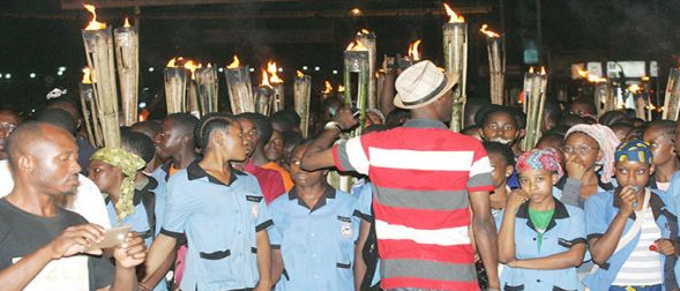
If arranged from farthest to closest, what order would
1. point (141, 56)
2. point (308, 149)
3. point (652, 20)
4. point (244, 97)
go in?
point (652, 20) > point (141, 56) > point (244, 97) > point (308, 149)

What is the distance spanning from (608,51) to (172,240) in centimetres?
4273

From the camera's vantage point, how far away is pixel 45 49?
96.2 ft

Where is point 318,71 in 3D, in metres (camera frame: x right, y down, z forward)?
(-0.73, -2.49, 33.37)

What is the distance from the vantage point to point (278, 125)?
32.3 feet

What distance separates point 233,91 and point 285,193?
3.34 metres

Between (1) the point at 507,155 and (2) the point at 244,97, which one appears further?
(2) the point at 244,97

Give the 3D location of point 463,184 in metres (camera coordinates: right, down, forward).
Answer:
(0.63, 0.20, 5.14)

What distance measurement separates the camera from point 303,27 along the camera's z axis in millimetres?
32893

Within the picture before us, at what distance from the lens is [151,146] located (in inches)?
307

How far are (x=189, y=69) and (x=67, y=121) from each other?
3.36 metres

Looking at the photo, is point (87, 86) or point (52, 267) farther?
point (87, 86)

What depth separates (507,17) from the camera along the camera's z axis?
36.1 meters

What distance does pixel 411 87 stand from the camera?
5.33 meters

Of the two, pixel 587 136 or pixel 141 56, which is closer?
pixel 587 136

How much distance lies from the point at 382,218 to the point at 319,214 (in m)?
1.24

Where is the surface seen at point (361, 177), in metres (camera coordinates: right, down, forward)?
(0.17, 0.25, 7.85)

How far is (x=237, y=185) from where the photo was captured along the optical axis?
616 centimetres

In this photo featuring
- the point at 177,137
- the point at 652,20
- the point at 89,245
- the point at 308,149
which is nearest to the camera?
the point at 89,245

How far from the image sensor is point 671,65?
38959 mm

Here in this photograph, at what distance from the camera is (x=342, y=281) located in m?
6.47

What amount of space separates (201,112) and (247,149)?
3361 mm

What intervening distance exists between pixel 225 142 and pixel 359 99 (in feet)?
8.71
